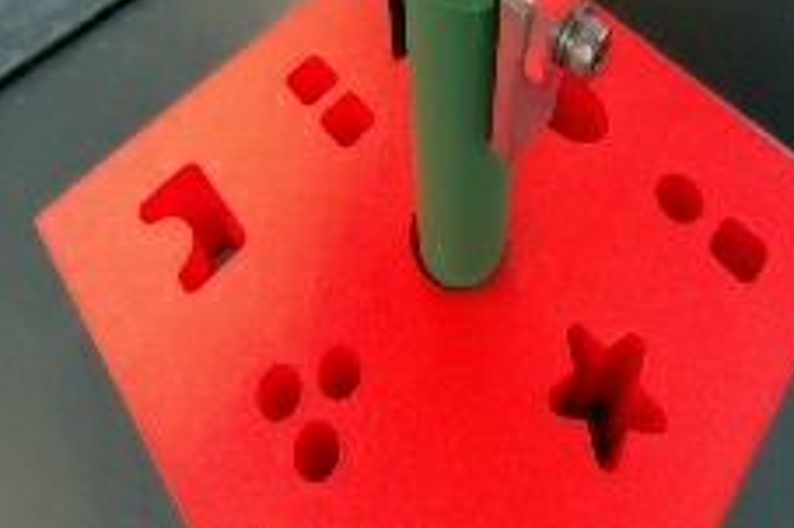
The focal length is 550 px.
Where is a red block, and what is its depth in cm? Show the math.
Location: (334, 428)
Edge pixels: (101, 165), (738, 478)
Apparent span = √((738 − 101)² + (478 − 165)²) = 710 px
Actual span ≈ 24.5 cm
Depth = focal length × actual span ÷ apparent span = 550 × 24.5 ÷ 710 = 19.0 cm
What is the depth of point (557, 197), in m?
0.211
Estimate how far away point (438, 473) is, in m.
0.167
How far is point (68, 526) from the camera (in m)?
0.205
